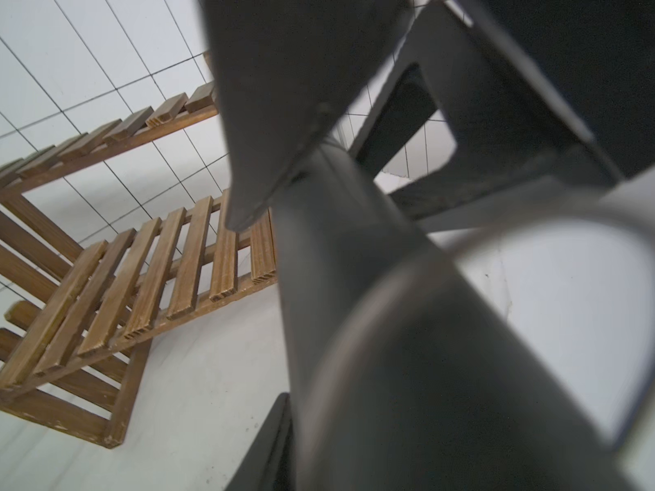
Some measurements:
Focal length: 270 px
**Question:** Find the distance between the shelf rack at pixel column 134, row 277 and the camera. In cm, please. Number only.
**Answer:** 29

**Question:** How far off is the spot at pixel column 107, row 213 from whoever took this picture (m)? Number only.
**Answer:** 0.48

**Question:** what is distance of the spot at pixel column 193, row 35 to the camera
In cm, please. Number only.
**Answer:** 47

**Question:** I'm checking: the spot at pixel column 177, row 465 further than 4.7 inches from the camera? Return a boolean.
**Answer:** True

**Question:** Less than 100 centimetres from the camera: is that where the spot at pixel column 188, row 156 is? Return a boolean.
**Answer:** True

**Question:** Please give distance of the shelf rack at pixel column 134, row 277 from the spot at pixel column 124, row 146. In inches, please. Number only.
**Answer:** 5

